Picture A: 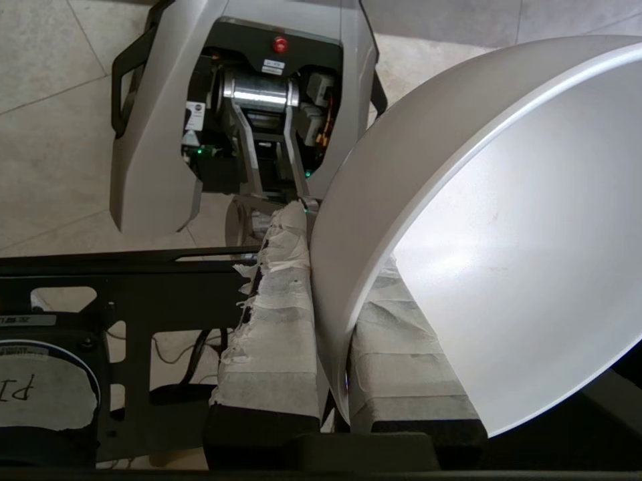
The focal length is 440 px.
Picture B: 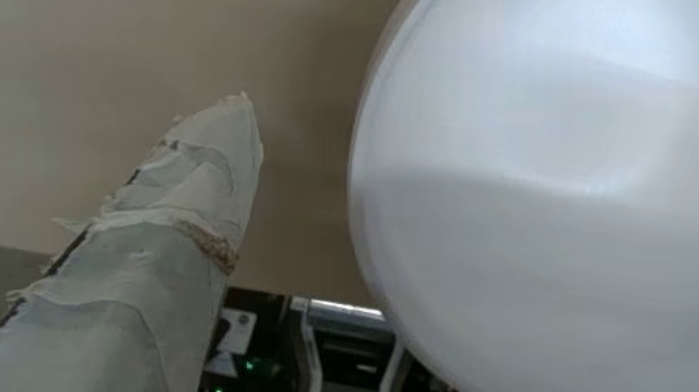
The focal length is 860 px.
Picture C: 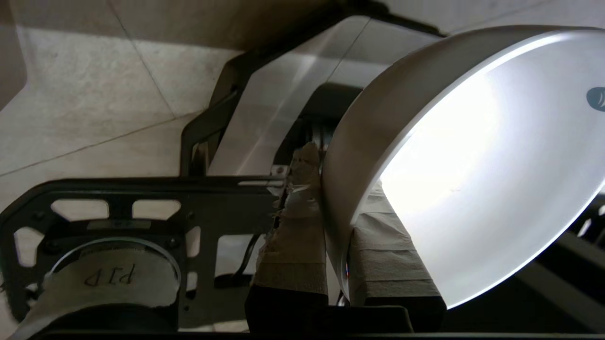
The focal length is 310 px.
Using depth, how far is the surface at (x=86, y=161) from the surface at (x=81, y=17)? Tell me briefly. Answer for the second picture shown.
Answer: roughly 1.4 inches
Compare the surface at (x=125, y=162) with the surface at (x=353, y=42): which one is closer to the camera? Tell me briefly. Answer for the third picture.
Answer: the surface at (x=353, y=42)
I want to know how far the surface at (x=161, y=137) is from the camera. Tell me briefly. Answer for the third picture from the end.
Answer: Looks like 33.2 inches.
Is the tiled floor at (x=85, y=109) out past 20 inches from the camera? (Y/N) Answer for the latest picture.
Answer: Y
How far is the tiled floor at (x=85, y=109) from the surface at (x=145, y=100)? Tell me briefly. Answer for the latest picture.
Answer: Around 4.5 inches.
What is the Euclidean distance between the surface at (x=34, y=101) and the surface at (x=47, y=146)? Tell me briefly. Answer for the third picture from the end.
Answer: ~4.4 inches
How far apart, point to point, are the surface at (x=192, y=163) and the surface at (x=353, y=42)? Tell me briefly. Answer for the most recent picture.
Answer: Estimated: 11.9 inches.
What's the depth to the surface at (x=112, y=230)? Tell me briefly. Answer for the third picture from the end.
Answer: Somewhere near 47.7 inches.
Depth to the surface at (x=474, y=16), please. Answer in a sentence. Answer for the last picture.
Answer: The camera is 27.2 inches from the surface at (x=474, y=16).
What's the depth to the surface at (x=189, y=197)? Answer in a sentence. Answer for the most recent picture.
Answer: It's about 9.7 inches away.
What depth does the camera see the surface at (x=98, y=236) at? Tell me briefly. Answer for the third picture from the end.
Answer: 47.6 inches, roughly.
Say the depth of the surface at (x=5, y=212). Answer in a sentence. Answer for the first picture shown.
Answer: I'd estimate 42.4 inches.
